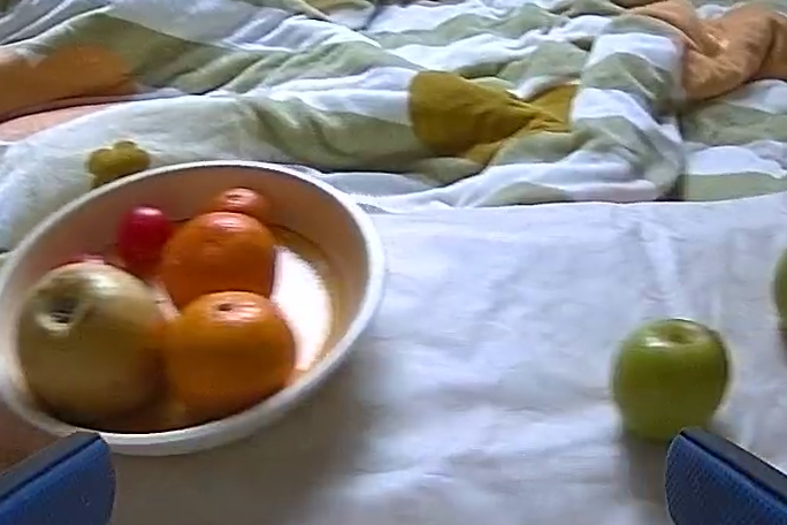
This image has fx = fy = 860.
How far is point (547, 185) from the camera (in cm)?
66.7
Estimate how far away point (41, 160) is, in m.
0.795
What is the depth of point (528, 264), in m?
0.430
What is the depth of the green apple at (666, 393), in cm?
34.0
